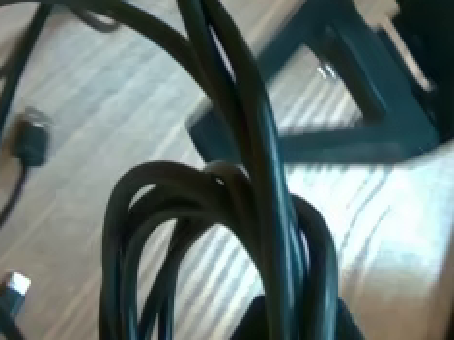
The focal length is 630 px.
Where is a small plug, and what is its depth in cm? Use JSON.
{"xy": [29, 140], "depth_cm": 26.5}
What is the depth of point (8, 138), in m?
0.26
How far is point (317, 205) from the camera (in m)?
0.37
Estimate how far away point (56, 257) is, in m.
0.26
